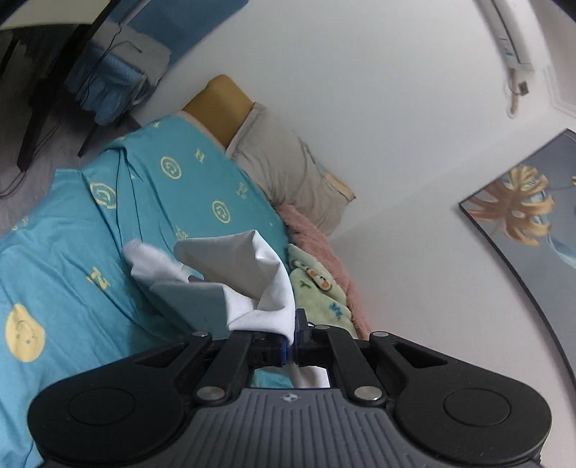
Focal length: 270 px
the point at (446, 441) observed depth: 0.038 m
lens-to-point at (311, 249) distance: 1.013 m
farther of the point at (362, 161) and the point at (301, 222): The point at (362, 161)
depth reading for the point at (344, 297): 0.968 m
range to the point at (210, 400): 0.057 m
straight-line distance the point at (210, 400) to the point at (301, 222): 1.080 m
